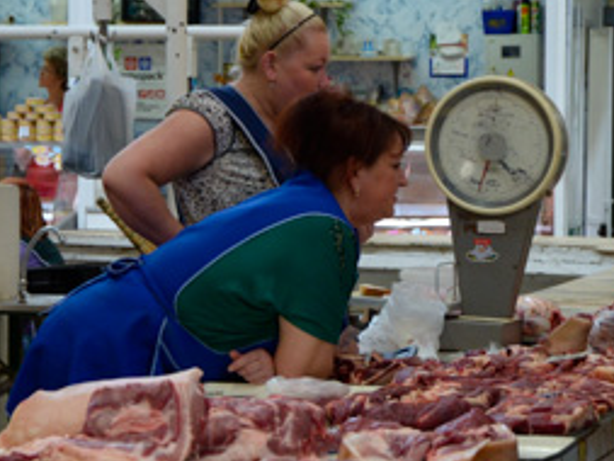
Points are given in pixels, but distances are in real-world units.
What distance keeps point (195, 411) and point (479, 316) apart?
255cm

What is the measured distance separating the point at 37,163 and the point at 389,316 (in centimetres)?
739

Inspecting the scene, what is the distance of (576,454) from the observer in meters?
3.65

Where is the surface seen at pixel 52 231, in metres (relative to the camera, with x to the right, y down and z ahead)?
(-1.18, 0.01, 8.61)

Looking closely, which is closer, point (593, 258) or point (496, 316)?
point (496, 316)

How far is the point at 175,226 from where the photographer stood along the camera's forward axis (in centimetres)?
468

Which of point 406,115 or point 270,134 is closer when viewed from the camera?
point 270,134

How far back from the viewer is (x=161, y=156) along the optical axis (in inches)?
181

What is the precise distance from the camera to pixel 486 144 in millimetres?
5485

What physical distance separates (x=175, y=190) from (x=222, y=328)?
97cm

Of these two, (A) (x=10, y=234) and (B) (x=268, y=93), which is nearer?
(B) (x=268, y=93)

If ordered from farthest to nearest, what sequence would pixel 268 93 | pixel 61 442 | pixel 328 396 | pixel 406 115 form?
pixel 406 115
pixel 268 93
pixel 328 396
pixel 61 442

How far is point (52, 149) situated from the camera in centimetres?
1212

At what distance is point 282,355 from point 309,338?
0.22 feet

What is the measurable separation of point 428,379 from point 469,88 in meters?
1.58

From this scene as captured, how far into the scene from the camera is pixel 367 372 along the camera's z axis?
13.9 ft

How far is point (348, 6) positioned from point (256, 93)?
27.1 ft

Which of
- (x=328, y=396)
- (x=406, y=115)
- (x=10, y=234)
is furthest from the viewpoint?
(x=406, y=115)

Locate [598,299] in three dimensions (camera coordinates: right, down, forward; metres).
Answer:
(1.01, 0.24, 6.46)

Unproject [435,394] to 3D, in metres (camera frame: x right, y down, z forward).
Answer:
(0.26, 0.33, 3.73)

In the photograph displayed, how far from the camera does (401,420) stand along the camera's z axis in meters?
3.41

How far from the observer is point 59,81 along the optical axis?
11.9 meters

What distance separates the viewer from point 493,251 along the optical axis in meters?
5.50
